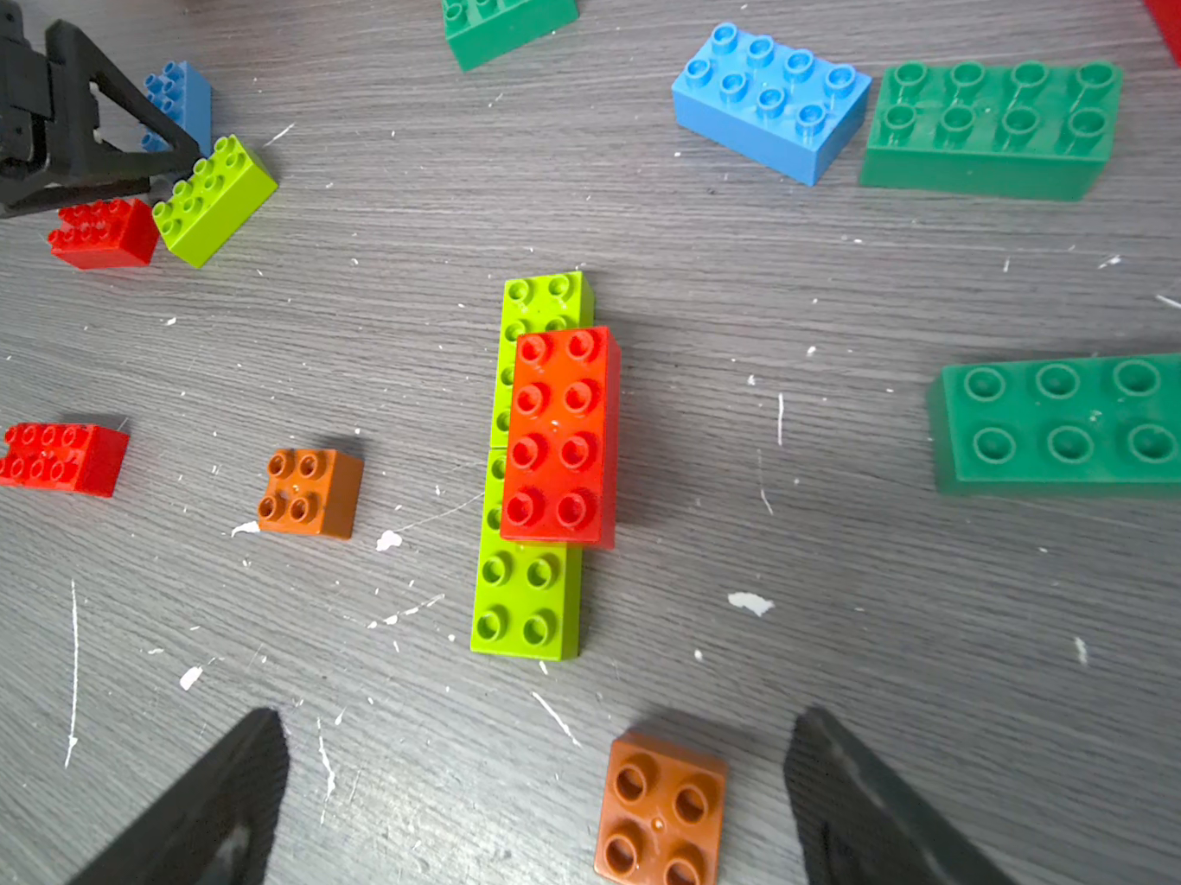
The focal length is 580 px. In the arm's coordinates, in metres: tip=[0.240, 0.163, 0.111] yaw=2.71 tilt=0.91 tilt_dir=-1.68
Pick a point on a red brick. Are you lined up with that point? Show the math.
Red brick: at (560, 436)
Spot straight below the gripper: (671, 696)
Gap right in the picture ≈ -0.021 m
Gap up in the picture ≈ 0.070 m
Picture right, in the arm's axes = (cos(yaw), sin(yaw)) = (cos(2.71), sin(2.71)) = (-0.908, 0.418)
Picture up, in the arm's axes = (-sin(yaw), cos(yaw)) = (-0.418, -0.908)
Move = gap right × picture right + gap up × picture up = -0.021 × (-0.908, 0.418) + 0.070 × (-0.418, -0.908) = (-0.010, -0.072) m
Target = tip + move = (0.240, 0.163) + (-0.010, -0.072) = (0.230, 0.091) m
Distance to move = √((-0.010)² + (-0.072)²) = 0.073 m
Lined up (within 0.02 m)? 0.073 ≥ 0.02, so no
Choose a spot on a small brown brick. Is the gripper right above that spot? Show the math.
Small brown brick: at (660, 819)
Spot straight below the gripper: (671, 696)
Gap right in the picture ≈ -0.002 m
Gap up in the picture ≈ -0.027 m
Picture right, in the arm's axes = (cos(yaw), sin(yaw)) = (cos(2.71), sin(2.71)) = (-0.908, 0.418)
Picture up, in the arm's axes = (-sin(yaw), cos(yaw)) = (-0.418, -0.908)
Move = gap right × picture right + gap up × picture up = -0.002 × (-0.908, 0.418) + (-0.027) × (-0.418, -0.908) = (0.013, 0.024) m
Target = tip + move = (0.240, 0.163) + (0.013, 0.024) = (0.253, 0.187) m
Distance to move = √(0.013² + 0.024²) = 0.027 m
Lined up (within 0.02 m)? 0.027 ≥ 0.02, so no
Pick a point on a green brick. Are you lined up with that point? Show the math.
Green brick: at (990, 132)
Spot straight below the gripper: (671, 696)
Gap right in the picture ≈ 0.115 m
Gap up in the picture ≈ 0.152 m
Picture right, in the arm's axes = (cos(yaw), sin(yaw)) = (cos(2.71), sin(2.71)) = (-0.908, 0.418)
Picture up, in the arm's axes = (-sin(yaw), cos(yaw)) = (-0.418, -0.908)
Move = gap right × picture right + gap up × picture up = 0.115 × (-0.908, 0.418) + 0.152 × (-0.418, -0.908) = (-0.168, -0.090) m
Target = tip + move = (0.240, 0.163) + (-0.168, -0.090) = (0.072, 0.073) m
Distance to move = √((-0.168)² + (-0.090)²) = 0.191 m
Lined up (within 0.02 m)? 0.191 ≥ 0.02, so no
